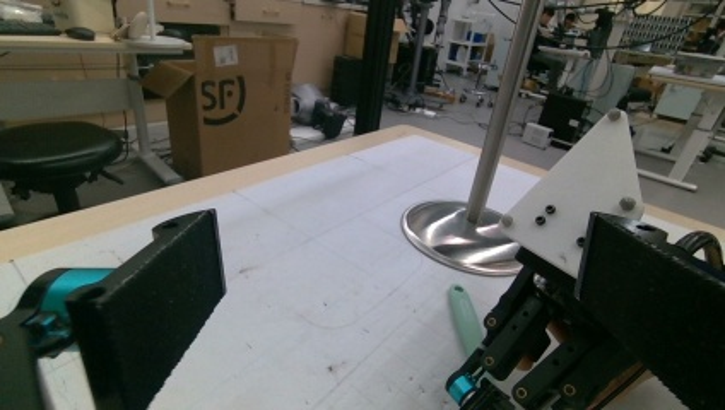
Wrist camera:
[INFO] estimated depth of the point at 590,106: 292.6 cm
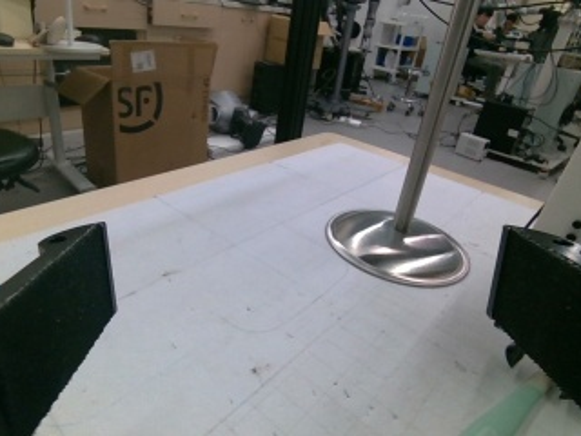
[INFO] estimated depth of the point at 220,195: 48.5 cm
